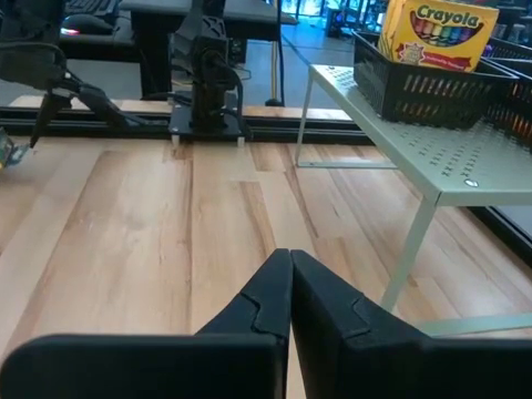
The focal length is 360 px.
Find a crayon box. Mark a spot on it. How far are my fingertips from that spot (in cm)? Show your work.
Where the fingertips would meet: pixel (295, 263), depth ≈ 10.9 cm
Crayon box: pixel (437, 31), depth ≈ 30.8 cm
Forward = object depth − fingertip depth = 30.8 − 10.9 = 19.9 cm
Right of the fingertips ≈ 14.3 cm
Down from the fingertips ≈ -16.6 cm
Straight-line distance = √(forward² + right² + down²) = √(19.9² + 14.3² + (-16.6)²) = 29.6 cm
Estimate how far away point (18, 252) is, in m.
0.355
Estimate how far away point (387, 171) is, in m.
0.583
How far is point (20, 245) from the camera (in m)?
0.363
